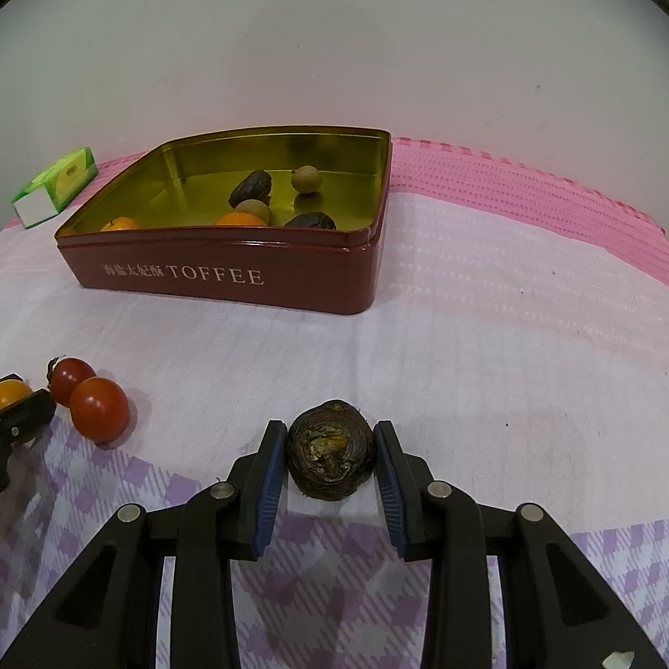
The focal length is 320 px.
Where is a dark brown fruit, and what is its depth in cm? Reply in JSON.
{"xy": [330, 446], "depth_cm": 10.1}
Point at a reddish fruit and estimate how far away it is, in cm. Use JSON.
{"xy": [101, 412], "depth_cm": 11.0}
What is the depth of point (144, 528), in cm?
5.9
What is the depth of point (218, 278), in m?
0.159
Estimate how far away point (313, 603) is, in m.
0.087
